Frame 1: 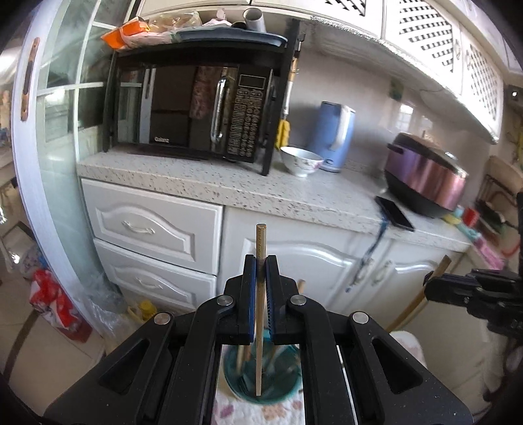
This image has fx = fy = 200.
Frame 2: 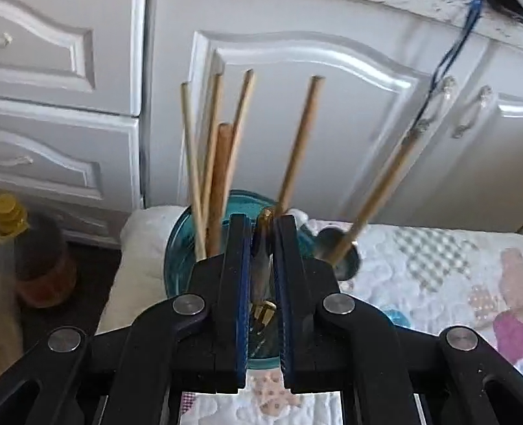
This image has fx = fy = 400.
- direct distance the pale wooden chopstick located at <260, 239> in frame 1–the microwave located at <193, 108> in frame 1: 430 mm
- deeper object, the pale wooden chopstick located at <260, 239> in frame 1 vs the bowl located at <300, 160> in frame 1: the bowl
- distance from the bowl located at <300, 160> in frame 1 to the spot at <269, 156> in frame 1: 88 mm
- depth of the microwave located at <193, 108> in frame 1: 424 mm
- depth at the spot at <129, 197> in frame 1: 434 mm
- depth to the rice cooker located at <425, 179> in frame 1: 471 mm
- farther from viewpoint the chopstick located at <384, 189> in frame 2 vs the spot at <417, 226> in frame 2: the spot at <417, 226> in frame 2
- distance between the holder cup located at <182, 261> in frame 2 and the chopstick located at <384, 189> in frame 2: 142 mm
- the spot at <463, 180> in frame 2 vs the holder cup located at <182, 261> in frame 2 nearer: the holder cup located at <182, 261> in frame 2
